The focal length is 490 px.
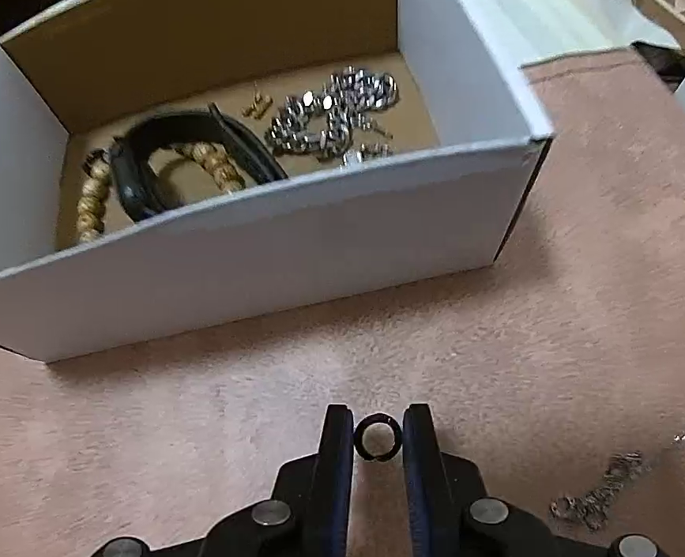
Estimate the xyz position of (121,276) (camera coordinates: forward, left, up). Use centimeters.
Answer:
(11.6, 5.7, 0.1)

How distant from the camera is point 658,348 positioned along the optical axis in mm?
148

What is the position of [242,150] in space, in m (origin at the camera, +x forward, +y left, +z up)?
(0.166, 0.036, 0.045)

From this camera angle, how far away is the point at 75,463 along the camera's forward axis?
151 millimetres

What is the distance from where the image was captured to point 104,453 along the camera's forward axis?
152 mm

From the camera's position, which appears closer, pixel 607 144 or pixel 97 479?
pixel 97 479

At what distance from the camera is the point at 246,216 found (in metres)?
0.107

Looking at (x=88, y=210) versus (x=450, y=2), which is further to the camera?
(x=88, y=210)

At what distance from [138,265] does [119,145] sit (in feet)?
0.246

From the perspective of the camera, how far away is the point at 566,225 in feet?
0.557

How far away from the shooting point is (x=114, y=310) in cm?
13.3

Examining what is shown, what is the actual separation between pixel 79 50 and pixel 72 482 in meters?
0.172

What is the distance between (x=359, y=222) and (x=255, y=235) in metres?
0.026

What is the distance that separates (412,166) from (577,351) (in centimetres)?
9.5

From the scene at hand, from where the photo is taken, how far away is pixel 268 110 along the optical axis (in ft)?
0.663

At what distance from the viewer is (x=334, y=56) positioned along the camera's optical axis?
20.8cm

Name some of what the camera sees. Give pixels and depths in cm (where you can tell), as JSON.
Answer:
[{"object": "pink plush blanket", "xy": [182, 412], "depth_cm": 15.6}, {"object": "white cardboard box", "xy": [245, 269], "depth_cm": 13.1}, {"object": "thin silver chain", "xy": [622, 470]}, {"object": "small black ring", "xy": [377, 437]}]

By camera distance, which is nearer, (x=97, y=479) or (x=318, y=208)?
(x=318, y=208)
